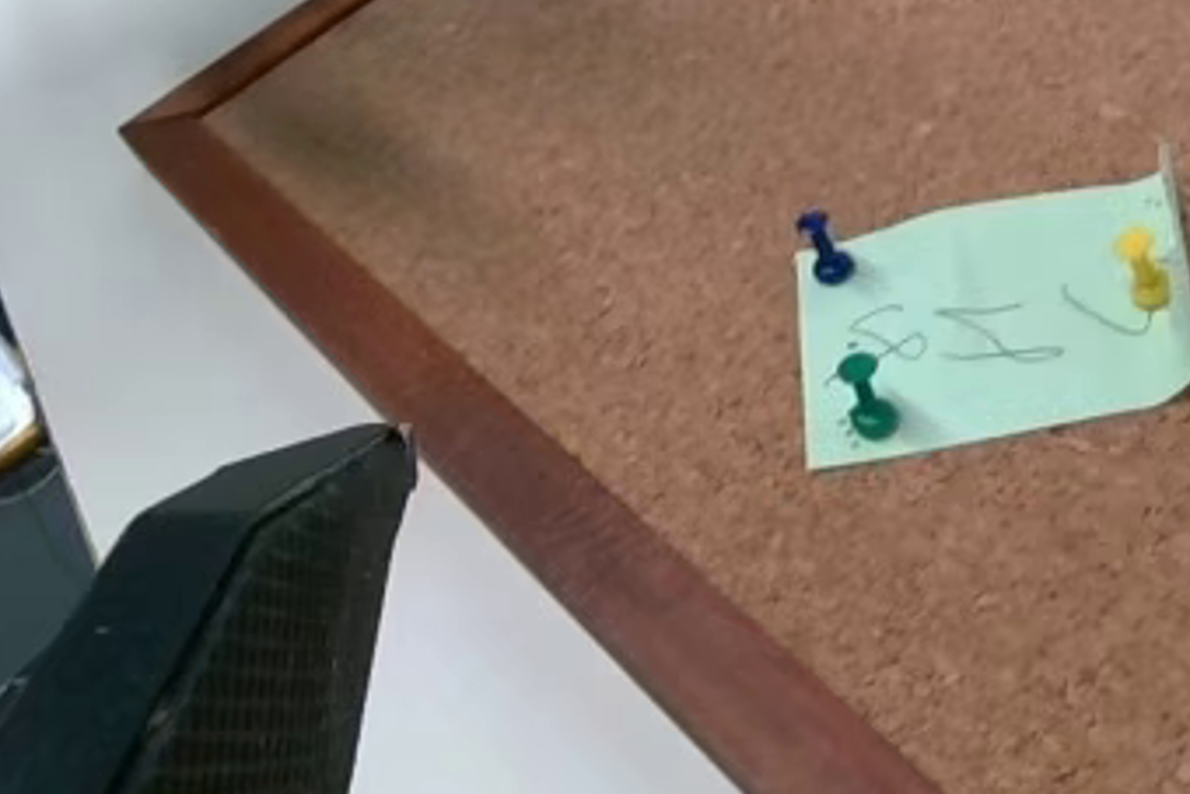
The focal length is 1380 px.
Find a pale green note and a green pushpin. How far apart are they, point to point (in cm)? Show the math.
Pale green note: at (999, 320), depth ≈ 23.3 cm
Green pushpin: at (876, 417), depth ≈ 22.5 cm
Offset in the image plane ≈ 2.7 cm
Depth offset = 23.3 − 22.5 = 0.8 cm
Distance = √(offset in the image plane² + depth offset²) = √(2.7² + 0.8²) = 2.8 cm
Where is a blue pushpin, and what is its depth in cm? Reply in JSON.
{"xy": [838, 267], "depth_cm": 25.0}
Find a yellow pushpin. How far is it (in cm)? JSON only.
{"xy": [1132, 250], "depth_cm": 22.1}
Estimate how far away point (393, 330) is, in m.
0.278
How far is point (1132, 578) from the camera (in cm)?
19.5
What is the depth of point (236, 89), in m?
0.365
